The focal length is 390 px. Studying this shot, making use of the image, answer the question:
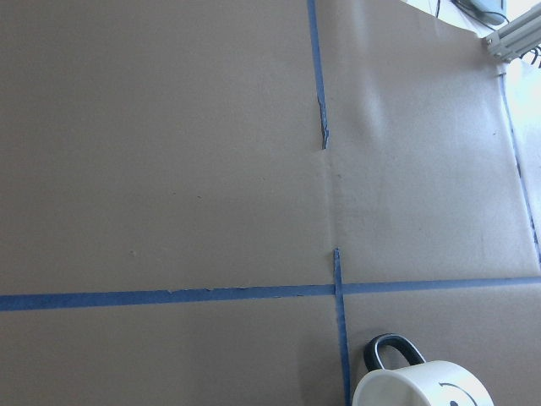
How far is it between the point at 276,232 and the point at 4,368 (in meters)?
0.222

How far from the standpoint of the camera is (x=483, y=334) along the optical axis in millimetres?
480

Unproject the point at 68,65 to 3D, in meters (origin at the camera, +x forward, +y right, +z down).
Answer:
(0.301, -0.156, -0.107)

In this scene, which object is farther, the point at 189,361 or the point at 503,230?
the point at 503,230

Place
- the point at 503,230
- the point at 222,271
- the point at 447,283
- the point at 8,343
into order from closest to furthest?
the point at 8,343 < the point at 222,271 < the point at 447,283 < the point at 503,230

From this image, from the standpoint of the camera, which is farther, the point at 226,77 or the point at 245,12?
the point at 245,12

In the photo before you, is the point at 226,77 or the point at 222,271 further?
the point at 226,77

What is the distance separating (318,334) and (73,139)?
262 mm

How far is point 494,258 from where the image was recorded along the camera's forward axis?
52.9 cm

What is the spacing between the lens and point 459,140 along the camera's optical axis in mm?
550

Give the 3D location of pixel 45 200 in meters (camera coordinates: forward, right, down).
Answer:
(0.271, -0.156, -0.003)

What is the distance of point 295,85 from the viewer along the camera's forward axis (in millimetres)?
416

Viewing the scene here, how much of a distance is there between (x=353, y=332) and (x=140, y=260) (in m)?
0.214

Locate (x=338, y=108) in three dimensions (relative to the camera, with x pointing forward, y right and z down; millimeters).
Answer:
(442, 77, -108)

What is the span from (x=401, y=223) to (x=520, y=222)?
0.257 metres

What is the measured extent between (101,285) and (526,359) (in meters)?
0.534

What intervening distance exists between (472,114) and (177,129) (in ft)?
1.509

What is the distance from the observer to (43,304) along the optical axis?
256 millimetres

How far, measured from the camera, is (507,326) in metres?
0.509

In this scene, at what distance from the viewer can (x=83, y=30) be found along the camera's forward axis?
31.4 centimetres

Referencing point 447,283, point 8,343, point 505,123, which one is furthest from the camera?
point 505,123

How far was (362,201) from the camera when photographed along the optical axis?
1.399ft

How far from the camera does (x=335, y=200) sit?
1.336ft
